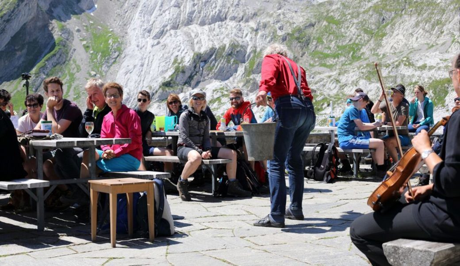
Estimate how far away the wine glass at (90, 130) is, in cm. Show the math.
Edges: (89, 121), (89, 137)
Real size ≈ 17.2 cm
Apparent size = 137 - 121 = 16 px
Focal length ≈ 540 px
Depth = focal length × real size / apparent size = 540 × 17.2 / 16 = 580.5 cm
